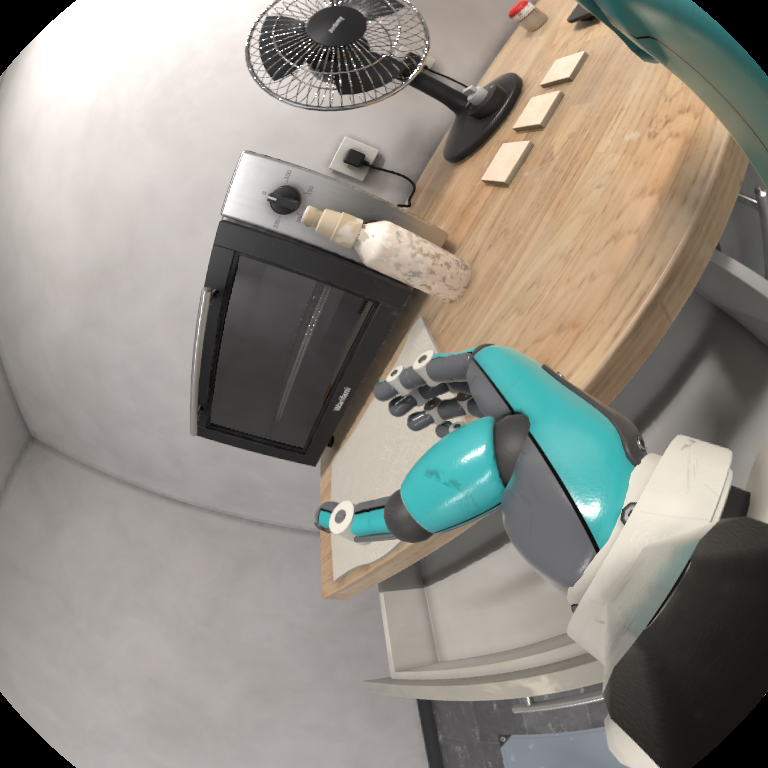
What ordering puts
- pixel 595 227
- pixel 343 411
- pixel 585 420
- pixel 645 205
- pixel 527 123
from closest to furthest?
pixel 585 420 → pixel 645 205 → pixel 595 227 → pixel 527 123 → pixel 343 411

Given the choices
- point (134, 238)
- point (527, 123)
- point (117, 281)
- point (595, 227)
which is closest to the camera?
point (595, 227)

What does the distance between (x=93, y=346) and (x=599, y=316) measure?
4.092 feet

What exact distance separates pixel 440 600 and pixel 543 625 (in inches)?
7.22

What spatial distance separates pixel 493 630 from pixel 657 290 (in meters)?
0.378

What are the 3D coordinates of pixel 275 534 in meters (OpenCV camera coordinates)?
(-0.606, 0.841, 1.436)

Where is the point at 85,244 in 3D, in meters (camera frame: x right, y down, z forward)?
(-0.859, -0.402, 0.470)

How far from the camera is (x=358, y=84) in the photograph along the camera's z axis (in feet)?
0.851

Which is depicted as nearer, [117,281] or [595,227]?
[595,227]

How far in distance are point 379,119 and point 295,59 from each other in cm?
28.7

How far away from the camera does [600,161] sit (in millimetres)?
132

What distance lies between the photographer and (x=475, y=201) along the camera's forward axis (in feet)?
0.968

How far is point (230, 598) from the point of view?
1.038 m

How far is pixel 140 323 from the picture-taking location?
2.192 ft

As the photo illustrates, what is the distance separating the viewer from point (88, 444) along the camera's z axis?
94.2cm

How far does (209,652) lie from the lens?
2.527ft

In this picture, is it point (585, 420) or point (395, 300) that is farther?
point (395, 300)

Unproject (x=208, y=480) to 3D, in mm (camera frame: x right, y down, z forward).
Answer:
(-817, 449, 1165)

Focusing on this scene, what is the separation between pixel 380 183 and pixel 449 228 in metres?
0.349

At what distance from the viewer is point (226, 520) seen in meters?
1.348

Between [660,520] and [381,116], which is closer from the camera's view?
[660,520]

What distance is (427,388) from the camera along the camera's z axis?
0.128 metres

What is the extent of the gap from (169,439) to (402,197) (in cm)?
119.1
